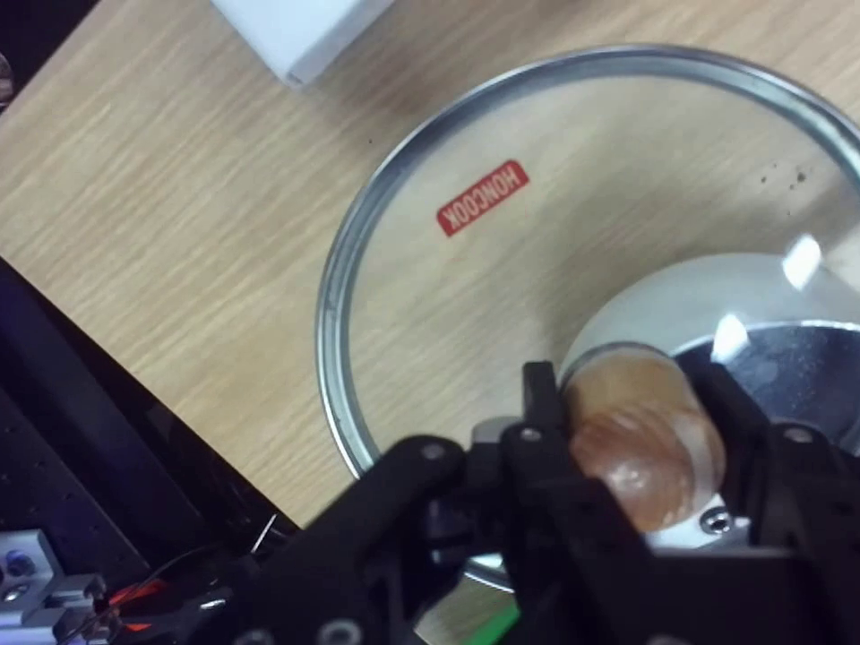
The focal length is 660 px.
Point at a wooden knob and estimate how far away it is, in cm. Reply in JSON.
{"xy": [648, 446], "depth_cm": 12.8}
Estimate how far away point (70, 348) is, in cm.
35.8
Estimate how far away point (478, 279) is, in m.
0.302
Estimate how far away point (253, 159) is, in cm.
28.8
